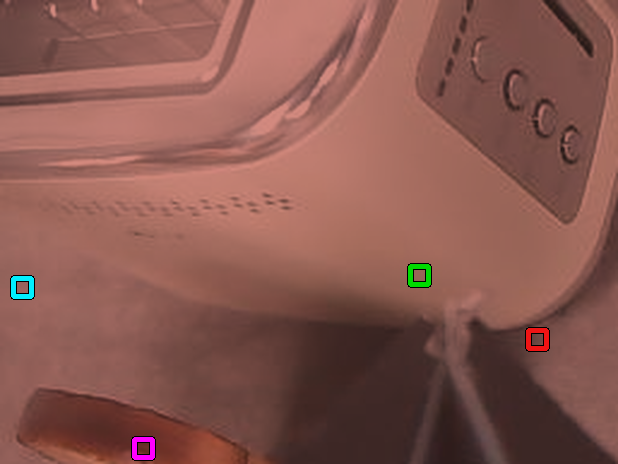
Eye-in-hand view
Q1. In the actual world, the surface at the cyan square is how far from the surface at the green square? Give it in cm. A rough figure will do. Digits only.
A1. 35

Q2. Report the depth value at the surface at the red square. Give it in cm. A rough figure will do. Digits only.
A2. 43

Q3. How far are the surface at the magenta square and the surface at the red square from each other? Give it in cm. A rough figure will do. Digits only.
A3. 16

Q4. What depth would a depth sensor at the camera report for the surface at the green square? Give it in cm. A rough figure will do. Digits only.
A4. 38

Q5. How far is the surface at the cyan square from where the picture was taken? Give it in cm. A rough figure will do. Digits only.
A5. 66

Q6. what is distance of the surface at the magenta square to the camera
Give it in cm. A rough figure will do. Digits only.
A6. 36

